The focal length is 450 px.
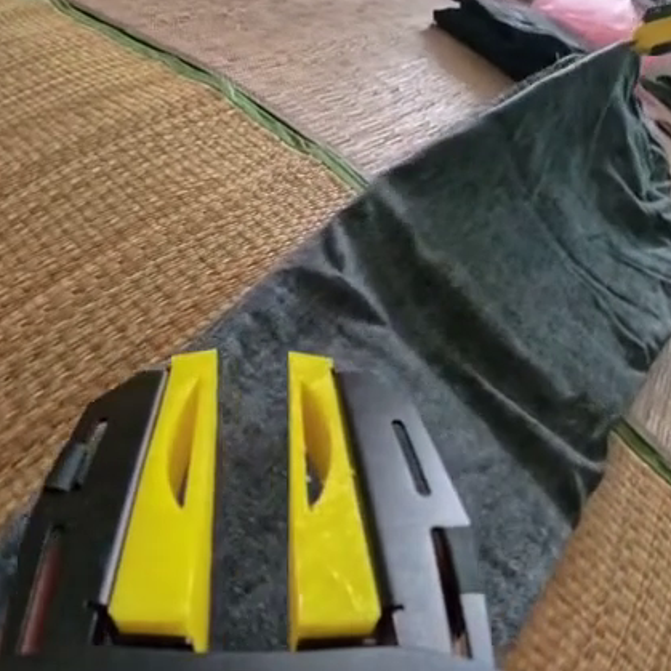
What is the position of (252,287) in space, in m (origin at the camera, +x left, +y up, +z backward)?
(0.053, 0.031, -0.287)

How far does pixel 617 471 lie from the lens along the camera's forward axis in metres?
0.322

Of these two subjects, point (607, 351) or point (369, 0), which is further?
point (369, 0)

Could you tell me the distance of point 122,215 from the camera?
291 mm

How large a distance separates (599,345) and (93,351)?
1.359 feet

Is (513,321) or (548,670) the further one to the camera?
(513,321)

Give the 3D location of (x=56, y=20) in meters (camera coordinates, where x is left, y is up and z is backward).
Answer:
(0.349, 0.431, -0.438)

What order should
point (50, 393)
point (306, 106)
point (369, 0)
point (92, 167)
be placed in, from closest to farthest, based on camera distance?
point (50, 393)
point (92, 167)
point (306, 106)
point (369, 0)

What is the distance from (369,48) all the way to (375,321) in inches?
20.29

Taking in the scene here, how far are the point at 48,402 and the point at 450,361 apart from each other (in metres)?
0.260

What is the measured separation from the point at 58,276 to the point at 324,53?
0.489 m

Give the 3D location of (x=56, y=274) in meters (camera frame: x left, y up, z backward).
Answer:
(0.177, 0.041, -0.251)

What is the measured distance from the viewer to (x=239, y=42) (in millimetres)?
507

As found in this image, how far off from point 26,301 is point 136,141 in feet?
0.587

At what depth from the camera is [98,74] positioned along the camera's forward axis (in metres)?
0.381

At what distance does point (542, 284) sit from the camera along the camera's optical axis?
1.312 ft

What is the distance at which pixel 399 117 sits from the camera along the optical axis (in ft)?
1.631

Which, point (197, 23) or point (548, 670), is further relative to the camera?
point (197, 23)

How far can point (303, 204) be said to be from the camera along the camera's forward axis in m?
0.353

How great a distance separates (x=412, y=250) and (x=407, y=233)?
1.8 centimetres

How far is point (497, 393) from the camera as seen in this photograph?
12.29 inches

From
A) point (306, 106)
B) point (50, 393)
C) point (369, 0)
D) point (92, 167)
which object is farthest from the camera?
point (369, 0)

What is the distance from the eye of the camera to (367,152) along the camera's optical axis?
0.428 meters
